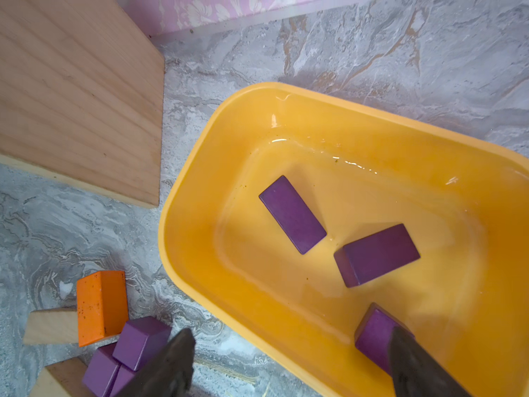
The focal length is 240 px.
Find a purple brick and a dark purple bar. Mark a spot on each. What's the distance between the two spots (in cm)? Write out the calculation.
Purple brick: at (288, 208), depth ≈ 21.1 cm
Dark purple bar: at (377, 325), depth ≈ 16.3 cm
Gap across the image ≈ 9.7 cm
Depth gap = 21.1 - 16.3 = 4.8 cm
Distance = sqrt(gap across the image^2 + depth gap^2) = sqrt(9.7^2 + 4.8^2) = 10.8 cm
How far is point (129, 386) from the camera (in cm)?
6.7
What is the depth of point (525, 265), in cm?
14.3
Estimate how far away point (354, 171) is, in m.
0.220
